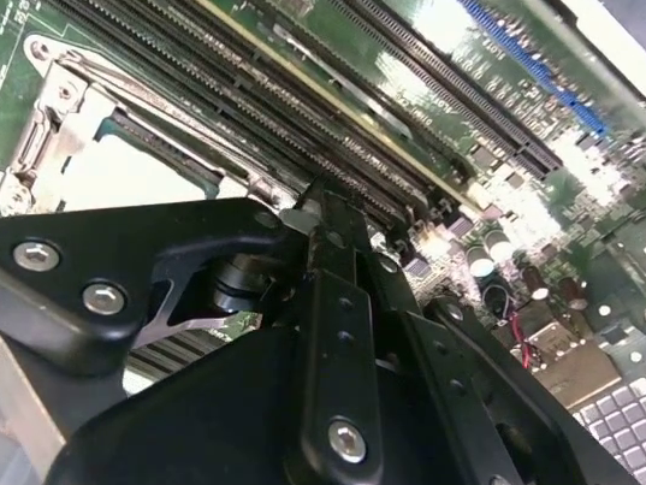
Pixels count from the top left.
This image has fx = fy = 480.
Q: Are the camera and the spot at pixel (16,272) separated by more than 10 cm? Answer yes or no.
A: no
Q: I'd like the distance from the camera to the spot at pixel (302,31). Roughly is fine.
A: around 14 cm
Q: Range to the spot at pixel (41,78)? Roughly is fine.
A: around 14 cm
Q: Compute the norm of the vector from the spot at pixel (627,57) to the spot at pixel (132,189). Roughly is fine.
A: around 14 cm
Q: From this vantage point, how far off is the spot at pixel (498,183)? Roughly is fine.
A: around 17 cm
